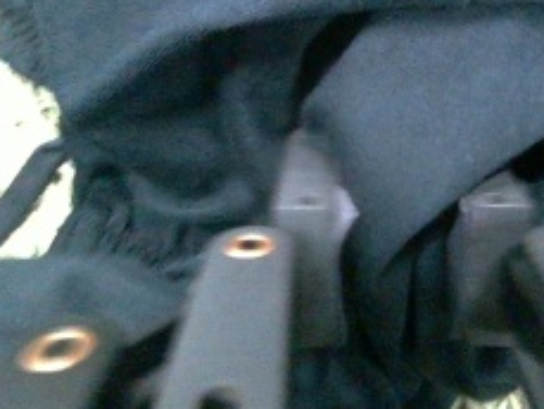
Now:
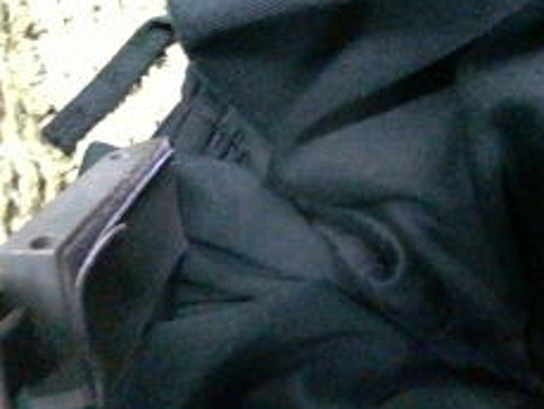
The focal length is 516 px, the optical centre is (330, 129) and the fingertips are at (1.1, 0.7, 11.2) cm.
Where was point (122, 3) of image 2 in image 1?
[17, 130]
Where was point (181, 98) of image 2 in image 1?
[71, 210]
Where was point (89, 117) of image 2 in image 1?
out of view
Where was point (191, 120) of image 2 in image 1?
[80, 228]
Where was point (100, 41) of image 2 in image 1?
[1, 166]
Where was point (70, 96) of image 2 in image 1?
out of view
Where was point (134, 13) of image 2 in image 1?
[28, 137]
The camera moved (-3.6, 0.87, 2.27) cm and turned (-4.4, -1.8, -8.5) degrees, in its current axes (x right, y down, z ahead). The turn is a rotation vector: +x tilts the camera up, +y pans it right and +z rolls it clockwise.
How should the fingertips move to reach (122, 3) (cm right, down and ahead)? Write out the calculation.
Match in image 1: (17, 130)
Lens distortion: small
Corrected for the turn = (17, 130) rotated by (4.4, 1.8, 8.5) degrees = (43, 46)
Disparity in x = 43 - 122 = -79 px
Pixels from centre = 43 - 330 = -287 px
Depth = (focal length * move right - pixels from centre * move ahead) / disparity = (516 * (-3.6) - (-287) * 2.27) / (-79) = (-1857.6 - (-651.49)) / (-79) = -1206.11 / (-79) = 15.3 cm
Right of the camera = (x - centre x) * depth / focal length = (122 - 330) * 15.3 / 516 = -6.2 cm
Down from the camera = (y - centre y) * depth / focal length = (3 - 129) * 15.3 / 516 = -3.7 cm
From the fingertips = (right, down, depth) - fingertips = (-6.2, -3.7, 15.3) - (1.1, 0.7, 11.2) = (-7.3, -4.4, 4.1) cm
Between the fingers? no
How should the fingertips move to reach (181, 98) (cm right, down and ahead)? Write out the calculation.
Match in image 1: (71, 210)
Lens distortion: small
Corrected for the turn = (71, 210) rotated by (4.4, 1.8, 8.5) degrees = (86, 132)
Disparity in x = 86 - 181 = -95 px
Pixels from centre = 86 - 330 = -244 px
Depth = (focal length * move right - pixels from centre * move ahead) / disparity = (516 * (-3.6) - (-244) * 2.27) / (-95) = (-1857.6 - (-553.88)) / (-95) = -1303.72 / (-95) = 13.7 cm
Right of the camera = (x - centre x) * depth / focal length = (181 - 330) * 13.7 / 516 = -4.0 cm
Down from the camera = (y - centre y) * depth / focal length = (98 - 129) * 13.7 / 516 = -0.8 cm
From the fingertips = (right, down, depth) - fingertips = (-4.0, -0.8, 13.7) - (1.1, 0.7, 11.2) = (-5.1, -1.5, 2.5) cm
Between the fingers? no
